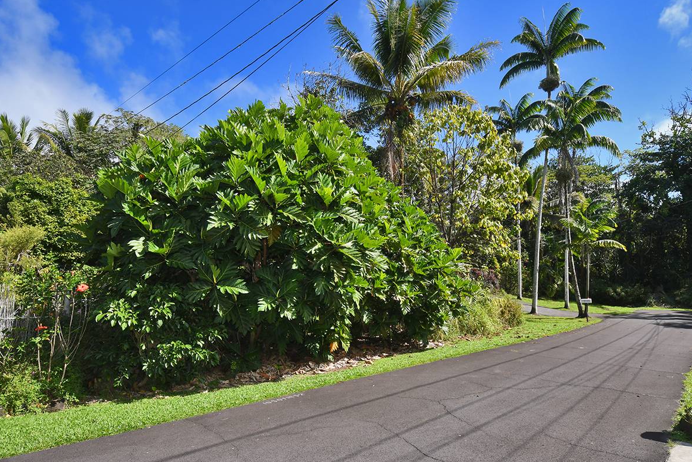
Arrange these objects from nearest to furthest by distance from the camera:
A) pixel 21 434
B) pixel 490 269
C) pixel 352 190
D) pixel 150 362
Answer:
1. pixel 21 434
2. pixel 150 362
3. pixel 352 190
4. pixel 490 269

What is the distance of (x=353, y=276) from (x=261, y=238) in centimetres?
161

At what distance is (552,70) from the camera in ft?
80.8

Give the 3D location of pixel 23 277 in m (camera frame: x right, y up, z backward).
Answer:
(-4.50, -0.65, -6.00)

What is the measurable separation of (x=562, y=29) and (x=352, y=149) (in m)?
22.0

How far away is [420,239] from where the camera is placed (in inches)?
379

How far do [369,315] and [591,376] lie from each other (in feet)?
13.4

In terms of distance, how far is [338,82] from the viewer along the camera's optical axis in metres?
17.8

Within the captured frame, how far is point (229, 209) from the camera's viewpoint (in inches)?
251

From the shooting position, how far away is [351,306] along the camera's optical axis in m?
7.71

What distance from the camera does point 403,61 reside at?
56.1ft

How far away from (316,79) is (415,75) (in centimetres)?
433

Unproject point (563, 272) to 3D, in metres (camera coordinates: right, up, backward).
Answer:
(16.83, -3.24, -33.09)

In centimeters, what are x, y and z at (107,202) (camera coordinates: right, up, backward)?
(-353, 42, -636)

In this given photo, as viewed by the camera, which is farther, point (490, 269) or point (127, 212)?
point (490, 269)

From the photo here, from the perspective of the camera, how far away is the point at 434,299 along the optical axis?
9515 millimetres

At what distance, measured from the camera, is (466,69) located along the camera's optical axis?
17.5 metres

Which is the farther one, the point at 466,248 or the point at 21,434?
the point at 466,248

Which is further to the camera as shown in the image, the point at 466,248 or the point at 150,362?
the point at 466,248

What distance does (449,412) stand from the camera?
201 inches

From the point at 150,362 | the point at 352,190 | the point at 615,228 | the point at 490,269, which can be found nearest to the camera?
the point at 150,362

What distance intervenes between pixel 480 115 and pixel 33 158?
2128 cm

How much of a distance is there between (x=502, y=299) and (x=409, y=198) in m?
6.83
